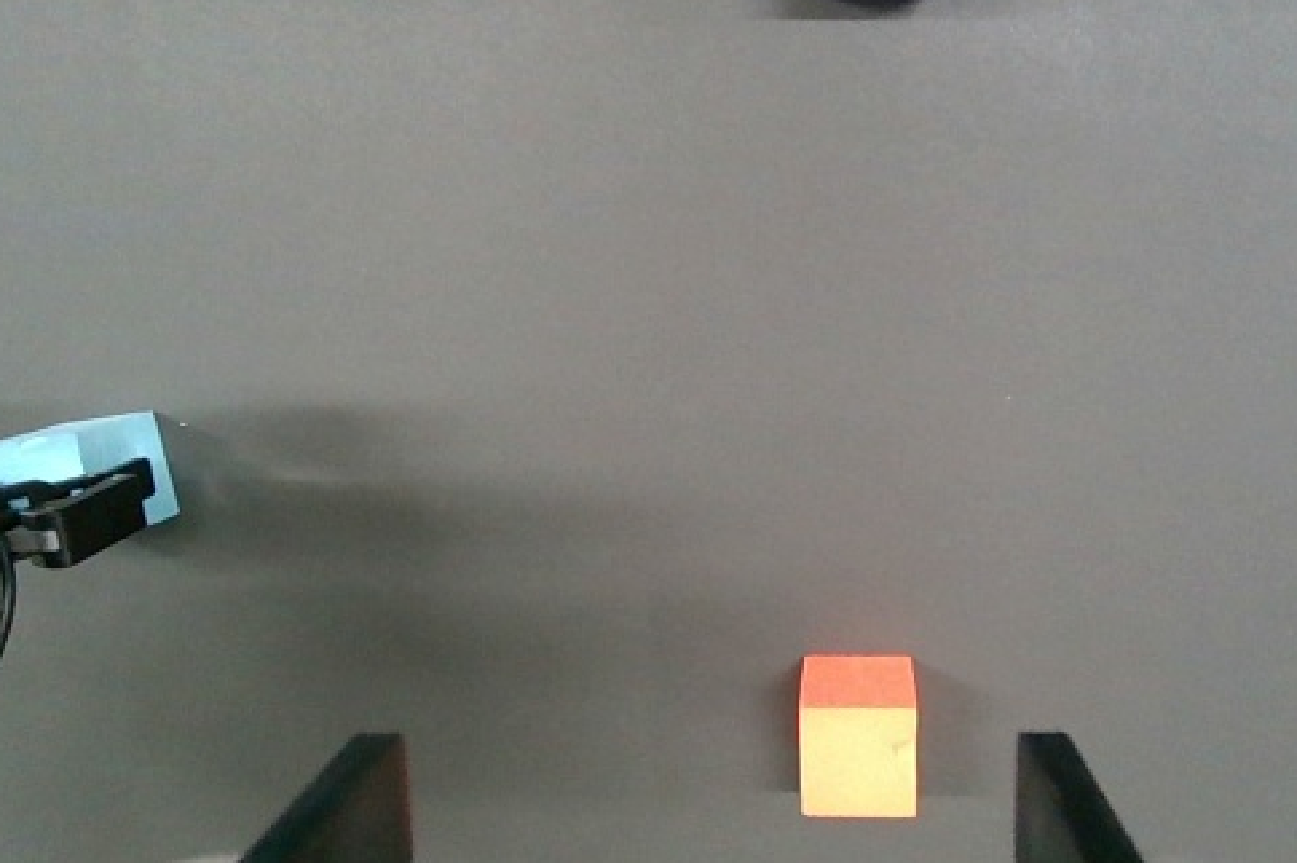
how far apart the orange block at (856, 695) and the blue block at (89, 446)
Use cm. Round it. about 43cm
Check whether the width of the orange block at (856, 695) is under 12cm. yes
